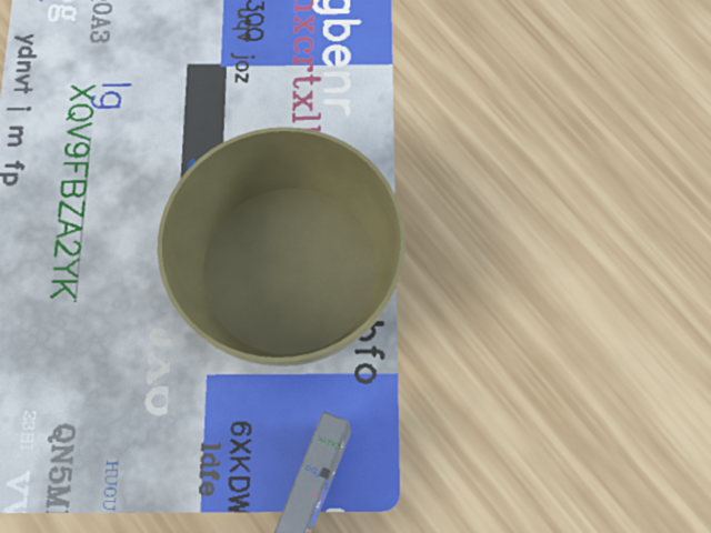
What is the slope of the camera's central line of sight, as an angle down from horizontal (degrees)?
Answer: Around 73°
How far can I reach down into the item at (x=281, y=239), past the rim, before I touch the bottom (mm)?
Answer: Around 44 mm
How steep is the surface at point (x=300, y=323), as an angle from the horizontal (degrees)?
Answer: Around 0°
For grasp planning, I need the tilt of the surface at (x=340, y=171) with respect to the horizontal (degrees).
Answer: Around 76°
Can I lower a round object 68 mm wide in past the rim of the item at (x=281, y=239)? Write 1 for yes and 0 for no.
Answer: 1
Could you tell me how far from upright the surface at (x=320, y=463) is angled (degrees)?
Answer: Around 90°
